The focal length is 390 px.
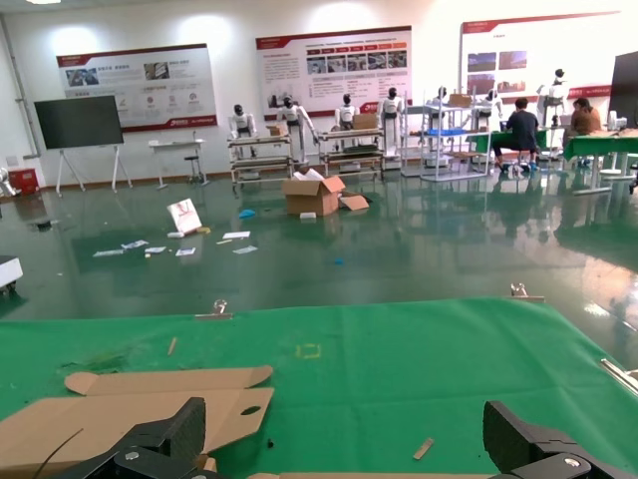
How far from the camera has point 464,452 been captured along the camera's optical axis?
0.418 metres

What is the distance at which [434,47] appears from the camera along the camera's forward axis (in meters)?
6.234

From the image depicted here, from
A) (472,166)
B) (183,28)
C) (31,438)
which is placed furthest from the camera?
(472,166)

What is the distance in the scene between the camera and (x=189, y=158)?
6.528 m

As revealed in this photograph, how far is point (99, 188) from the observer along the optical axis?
22.168 ft

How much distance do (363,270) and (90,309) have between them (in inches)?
74.63

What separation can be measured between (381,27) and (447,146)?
7.098ft

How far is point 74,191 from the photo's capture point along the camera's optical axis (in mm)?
6689

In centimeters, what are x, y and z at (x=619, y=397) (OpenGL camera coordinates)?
(37.0, -19.3, -47.8)

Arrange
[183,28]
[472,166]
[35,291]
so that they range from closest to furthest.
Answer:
[35,291]
[183,28]
[472,166]

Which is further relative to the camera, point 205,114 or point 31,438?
point 205,114

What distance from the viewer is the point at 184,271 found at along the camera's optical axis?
3106 millimetres

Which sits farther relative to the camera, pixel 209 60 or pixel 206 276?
pixel 209 60

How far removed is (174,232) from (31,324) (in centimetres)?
351.7

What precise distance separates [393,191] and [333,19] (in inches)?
117.18

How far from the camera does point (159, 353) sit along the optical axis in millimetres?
647

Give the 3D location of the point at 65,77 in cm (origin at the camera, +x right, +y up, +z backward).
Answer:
(-398.8, 256.5, -601.7)

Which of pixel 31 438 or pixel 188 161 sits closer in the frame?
pixel 31 438

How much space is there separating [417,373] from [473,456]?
14.9cm

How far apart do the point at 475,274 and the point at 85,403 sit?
8.911ft

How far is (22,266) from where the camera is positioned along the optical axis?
130.99 inches

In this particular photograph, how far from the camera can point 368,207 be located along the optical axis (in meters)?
4.776

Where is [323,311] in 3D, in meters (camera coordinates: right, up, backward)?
(0.004, -0.133, -0.748)
